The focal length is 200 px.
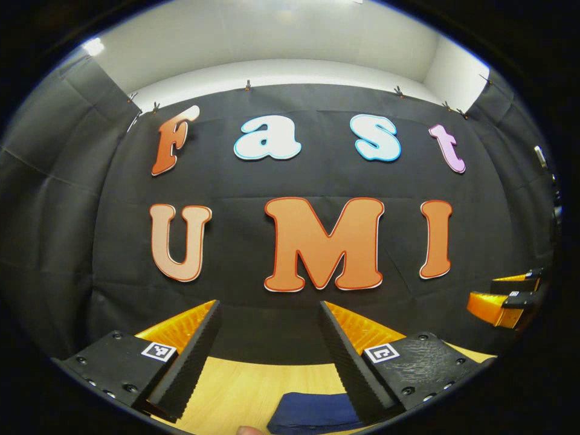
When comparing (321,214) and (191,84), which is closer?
(321,214)

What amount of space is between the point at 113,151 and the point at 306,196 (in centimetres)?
104.9

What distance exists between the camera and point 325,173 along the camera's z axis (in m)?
0.608

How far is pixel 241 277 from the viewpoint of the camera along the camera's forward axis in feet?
1.797

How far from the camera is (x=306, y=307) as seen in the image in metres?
0.520

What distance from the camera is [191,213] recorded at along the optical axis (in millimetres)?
590

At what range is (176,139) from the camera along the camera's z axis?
2.156 ft

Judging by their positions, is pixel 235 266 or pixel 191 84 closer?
pixel 235 266

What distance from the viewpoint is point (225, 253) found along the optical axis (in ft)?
1.847

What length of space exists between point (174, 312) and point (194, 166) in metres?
0.620

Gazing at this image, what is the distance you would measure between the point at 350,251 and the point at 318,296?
18.1 cm

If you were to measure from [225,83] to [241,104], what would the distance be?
342 millimetres

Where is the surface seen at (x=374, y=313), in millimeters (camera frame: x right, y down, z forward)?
(268, 331, 487)

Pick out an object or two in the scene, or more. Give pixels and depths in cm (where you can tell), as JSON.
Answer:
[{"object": "black cloth wall", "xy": [272, 180], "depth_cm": 60.7}, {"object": "wooden table", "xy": [248, 383]}]

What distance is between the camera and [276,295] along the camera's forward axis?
0.534m

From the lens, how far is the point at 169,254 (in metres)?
0.564

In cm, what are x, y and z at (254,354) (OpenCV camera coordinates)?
(-10.7, 53.0, 49.1)
